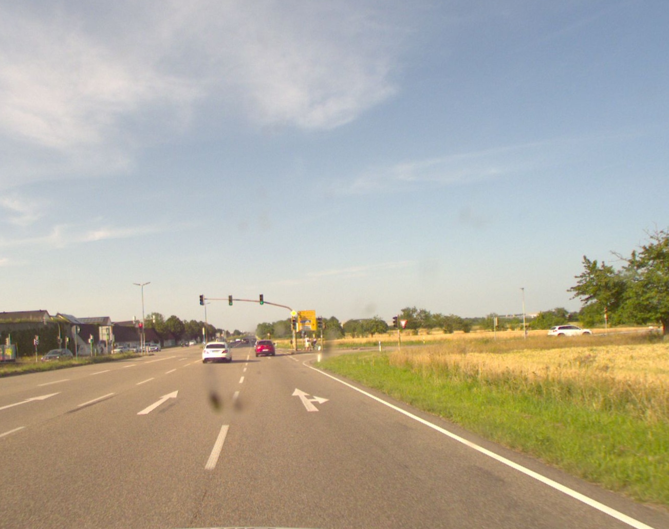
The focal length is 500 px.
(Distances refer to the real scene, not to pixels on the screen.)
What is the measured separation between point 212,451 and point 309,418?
3.03 meters

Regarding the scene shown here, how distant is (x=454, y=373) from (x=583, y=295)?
27.7 meters

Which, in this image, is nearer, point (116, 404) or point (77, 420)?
point (77, 420)

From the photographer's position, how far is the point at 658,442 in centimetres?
677

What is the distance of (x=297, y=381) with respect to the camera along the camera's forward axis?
17.3 m

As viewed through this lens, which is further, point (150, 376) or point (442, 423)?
point (150, 376)

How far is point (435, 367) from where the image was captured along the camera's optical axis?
56.2 feet

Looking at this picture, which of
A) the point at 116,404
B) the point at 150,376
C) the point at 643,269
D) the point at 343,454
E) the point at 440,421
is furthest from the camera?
the point at 643,269

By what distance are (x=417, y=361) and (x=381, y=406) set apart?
28.6 feet

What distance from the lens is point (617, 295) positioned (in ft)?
128

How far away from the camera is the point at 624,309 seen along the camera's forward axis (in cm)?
3794

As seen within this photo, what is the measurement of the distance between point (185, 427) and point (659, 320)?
3956 centimetres

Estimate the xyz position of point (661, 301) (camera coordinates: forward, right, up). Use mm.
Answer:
(36661, 19886, -2678)

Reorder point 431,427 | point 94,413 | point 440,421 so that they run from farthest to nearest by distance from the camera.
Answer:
point 94,413
point 440,421
point 431,427

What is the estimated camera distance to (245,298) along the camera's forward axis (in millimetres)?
55044

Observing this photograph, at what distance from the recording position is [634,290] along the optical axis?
3640 centimetres

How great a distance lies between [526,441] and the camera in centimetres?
713

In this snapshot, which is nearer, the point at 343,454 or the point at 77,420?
the point at 343,454

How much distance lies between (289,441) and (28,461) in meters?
3.58

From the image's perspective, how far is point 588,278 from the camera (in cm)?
3859

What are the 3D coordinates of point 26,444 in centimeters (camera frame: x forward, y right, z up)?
(635, -455, -259)

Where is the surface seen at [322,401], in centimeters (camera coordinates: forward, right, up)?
(1159, -34, -318)

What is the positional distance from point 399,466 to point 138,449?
3472mm
